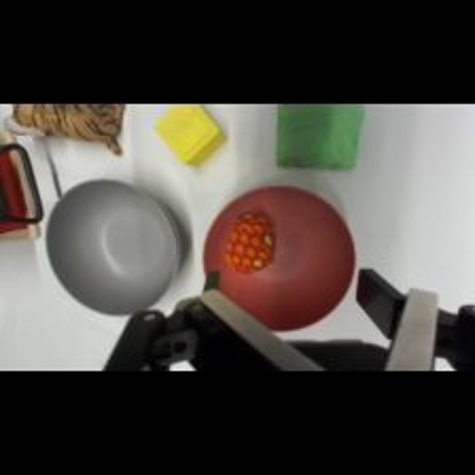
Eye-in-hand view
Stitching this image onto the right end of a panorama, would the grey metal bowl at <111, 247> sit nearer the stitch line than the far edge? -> yes
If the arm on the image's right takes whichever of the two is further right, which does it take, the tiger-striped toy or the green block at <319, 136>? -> the green block
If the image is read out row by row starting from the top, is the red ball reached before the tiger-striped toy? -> no
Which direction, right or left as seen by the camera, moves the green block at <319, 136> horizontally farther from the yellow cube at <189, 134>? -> right
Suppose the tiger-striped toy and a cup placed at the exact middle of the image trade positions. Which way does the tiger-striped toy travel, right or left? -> right
